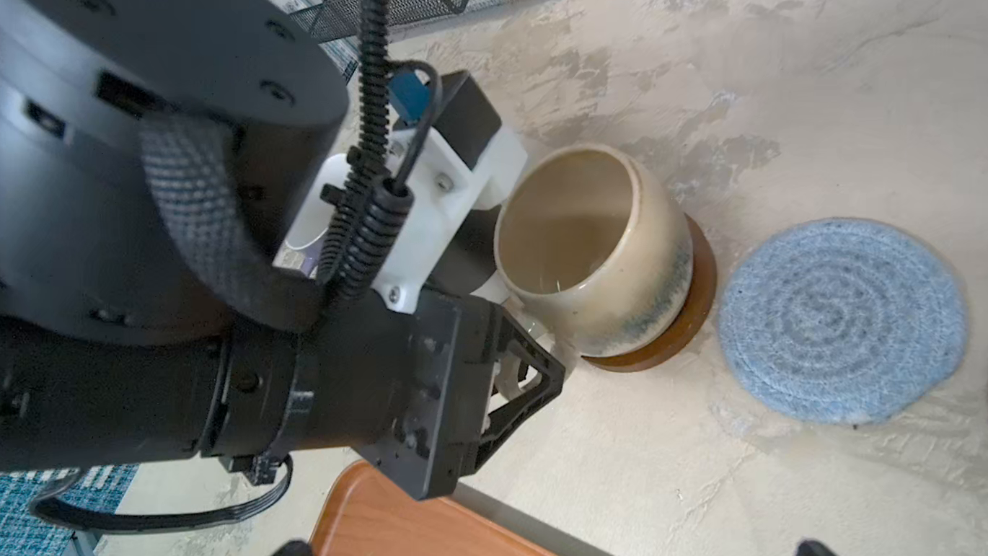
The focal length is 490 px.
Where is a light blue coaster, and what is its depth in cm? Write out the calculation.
Pixel: (842, 320)
Endpoints: (835, 424), (850, 218)
Size in pixels = sqrt((850 - 835)^2 + (424 - 218)^2) = 207 px
Actual size: about 10.4 cm
Distance = focal length * actual size / size in pixels = 490 * 10.4 / 207 = 24.6 cm
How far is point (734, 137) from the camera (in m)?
0.328
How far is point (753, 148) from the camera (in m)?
0.317
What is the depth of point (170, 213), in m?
0.084
